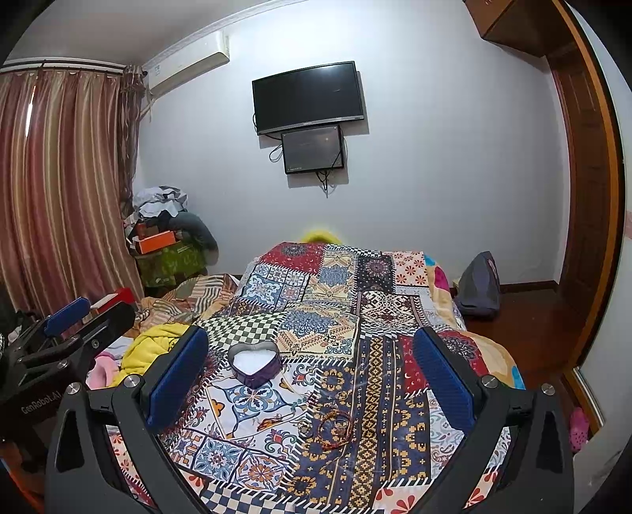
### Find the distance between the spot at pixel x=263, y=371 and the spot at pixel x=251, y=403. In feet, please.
I get 0.2 ft.

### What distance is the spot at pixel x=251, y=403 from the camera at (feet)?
The camera is 1.1 ft from the spot at pixel x=251, y=403.

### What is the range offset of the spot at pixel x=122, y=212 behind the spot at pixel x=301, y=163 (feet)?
Around 0.8 ft, I think.

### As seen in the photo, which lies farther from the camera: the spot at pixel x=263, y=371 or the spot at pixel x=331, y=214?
The spot at pixel x=331, y=214 is the farther one.

